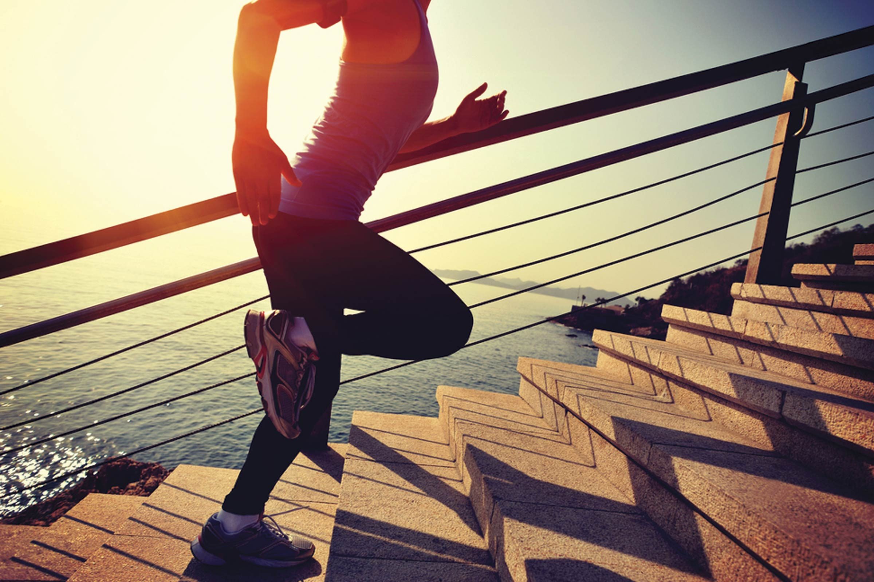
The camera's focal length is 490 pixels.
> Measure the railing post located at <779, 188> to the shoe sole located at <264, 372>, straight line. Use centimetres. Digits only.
192.1
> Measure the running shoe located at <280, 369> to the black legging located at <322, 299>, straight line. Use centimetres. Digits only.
15.8
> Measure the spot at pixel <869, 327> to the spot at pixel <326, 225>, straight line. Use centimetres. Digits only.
161.3
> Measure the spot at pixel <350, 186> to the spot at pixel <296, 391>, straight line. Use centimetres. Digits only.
42.5
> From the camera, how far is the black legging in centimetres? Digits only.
97.4
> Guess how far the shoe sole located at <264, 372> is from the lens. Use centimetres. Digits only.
97.0
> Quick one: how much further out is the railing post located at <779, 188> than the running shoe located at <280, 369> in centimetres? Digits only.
88.8
